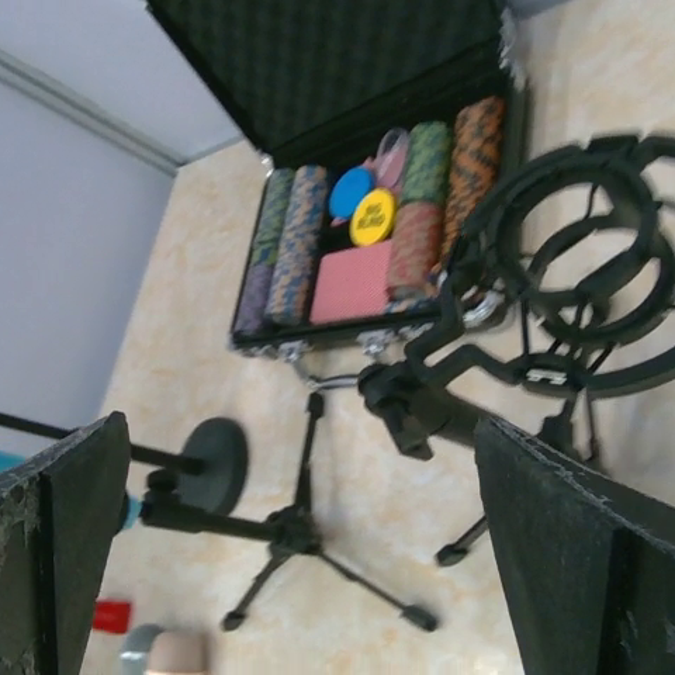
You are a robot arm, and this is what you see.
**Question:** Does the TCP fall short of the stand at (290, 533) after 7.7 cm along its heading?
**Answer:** Yes.

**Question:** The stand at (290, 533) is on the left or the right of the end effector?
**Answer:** Easy: left.

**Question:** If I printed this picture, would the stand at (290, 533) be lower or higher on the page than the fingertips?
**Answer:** The stand at (290, 533) is lower in the picture.

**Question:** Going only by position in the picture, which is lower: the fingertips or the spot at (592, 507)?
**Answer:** In the picture, the spot at (592, 507) appears lower than the fingertips.

